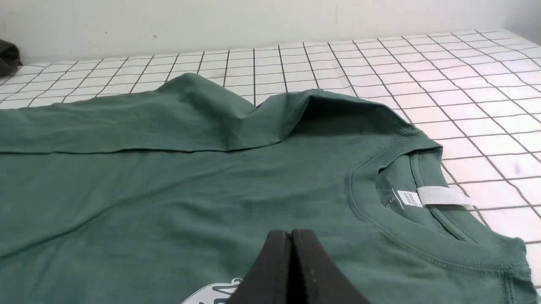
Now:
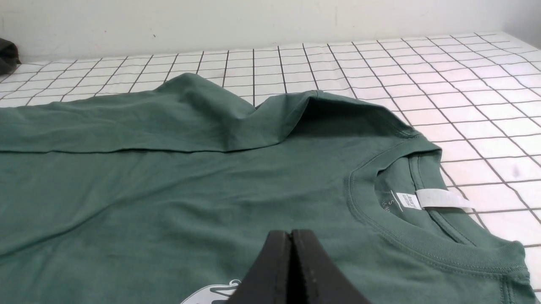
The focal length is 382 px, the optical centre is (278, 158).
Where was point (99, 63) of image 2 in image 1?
[100, 64]
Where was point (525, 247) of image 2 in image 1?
[526, 244]
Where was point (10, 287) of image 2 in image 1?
[14, 287]
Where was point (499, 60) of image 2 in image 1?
[500, 56]
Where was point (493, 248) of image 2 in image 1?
[494, 244]
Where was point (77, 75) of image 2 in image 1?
[78, 76]
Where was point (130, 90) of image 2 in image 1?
[131, 91]
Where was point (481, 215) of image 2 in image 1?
[482, 212]
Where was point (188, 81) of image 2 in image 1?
[189, 81]
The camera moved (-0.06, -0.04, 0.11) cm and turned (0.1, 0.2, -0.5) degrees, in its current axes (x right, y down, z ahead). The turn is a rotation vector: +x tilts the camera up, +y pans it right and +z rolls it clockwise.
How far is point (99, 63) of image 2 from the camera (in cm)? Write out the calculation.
Same point in image 1: (100, 64)
Lens distortion: small
Without the rotation = (100, 64) rotated by (-0.1, -0.2, 0.5) degrees = (99, 63)
Disparity in x = 99 - 99 = 0 px, too small to triangulate
Depth by eye ≈ 71.2 cm
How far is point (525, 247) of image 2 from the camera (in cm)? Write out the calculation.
Same point in image 1: (526, 244)
Lens distortion: small
Without the rotation = (526, 244) rotated by (-0.1, -0.2, 0.5) degrees = (523, 247)
Disparity in x = 523 - 525 = -2 px, too small to triangulate
Depth by eye ≈ 29.7 cm
